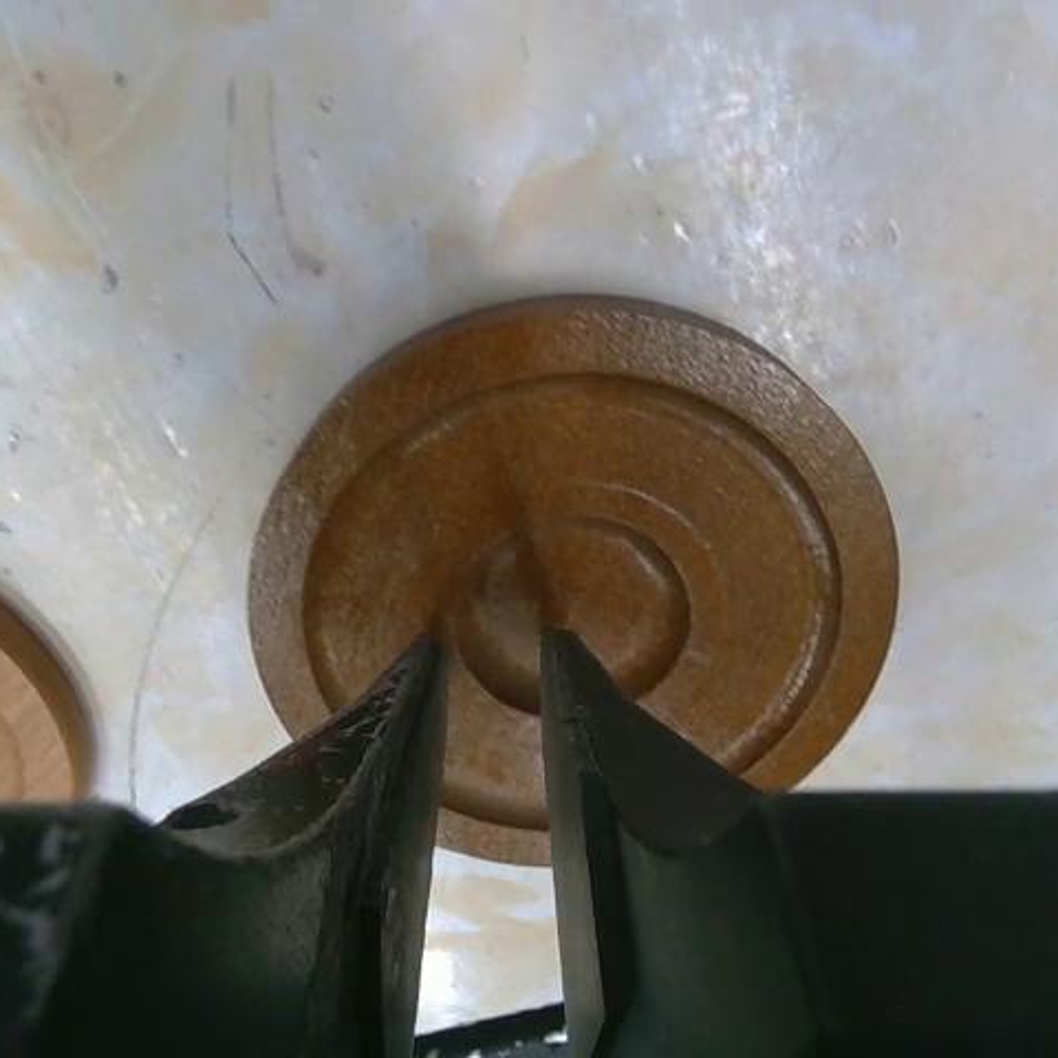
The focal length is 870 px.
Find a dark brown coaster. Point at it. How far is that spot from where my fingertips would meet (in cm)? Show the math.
Where the fingertips would meet: at (493, 654), depth ~ 14.9 cm
Dark brown coaster: at (607, 468), depth ~ 14.0 cm
Forward = object depth - fingertip depth = 14.0 - 14.9 = -0.9 cm
Right of the fingertips ~ 1.8 cm
Down from the fingertips ~ -3.1 cm
Distance = sqrt(forward**2 + right**2 + down**2) = sqrt((-0.9)**2 + 1.8**2 + (-3.1)**2) = 3.7 cm
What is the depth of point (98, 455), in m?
0.14
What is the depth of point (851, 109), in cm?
12.1
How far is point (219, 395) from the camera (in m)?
0.14
